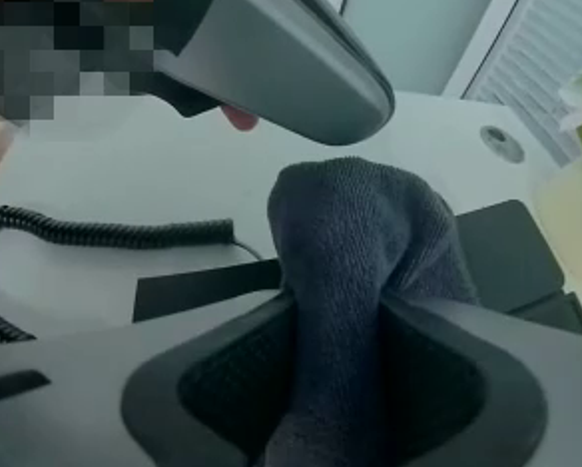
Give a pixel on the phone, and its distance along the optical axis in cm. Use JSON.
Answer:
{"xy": [509, 242], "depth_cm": 11.1}

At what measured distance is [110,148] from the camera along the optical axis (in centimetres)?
21.7

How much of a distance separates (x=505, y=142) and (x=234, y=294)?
0.37 metres

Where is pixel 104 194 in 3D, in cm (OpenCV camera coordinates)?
(-13.0, -2.1, 19.9)

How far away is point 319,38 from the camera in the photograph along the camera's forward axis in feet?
0.21

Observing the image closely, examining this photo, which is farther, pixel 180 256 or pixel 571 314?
pixel 180 256

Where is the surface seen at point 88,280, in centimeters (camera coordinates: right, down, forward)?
(-11.7, 3.2, 16.9)

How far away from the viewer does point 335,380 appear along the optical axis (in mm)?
105

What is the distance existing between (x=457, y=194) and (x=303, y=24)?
0.807ft

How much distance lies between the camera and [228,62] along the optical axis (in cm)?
6.4

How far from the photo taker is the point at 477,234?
11.8 cm

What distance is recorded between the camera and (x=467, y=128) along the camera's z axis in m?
0.31

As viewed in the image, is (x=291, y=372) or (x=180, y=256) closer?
(x=291, y=372)

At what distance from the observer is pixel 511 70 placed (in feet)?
1.22

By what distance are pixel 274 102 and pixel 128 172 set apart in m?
0.18

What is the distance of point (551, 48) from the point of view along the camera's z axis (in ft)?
0.95

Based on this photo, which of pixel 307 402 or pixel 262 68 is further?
pixel 307 402

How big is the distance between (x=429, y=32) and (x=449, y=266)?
725 mm
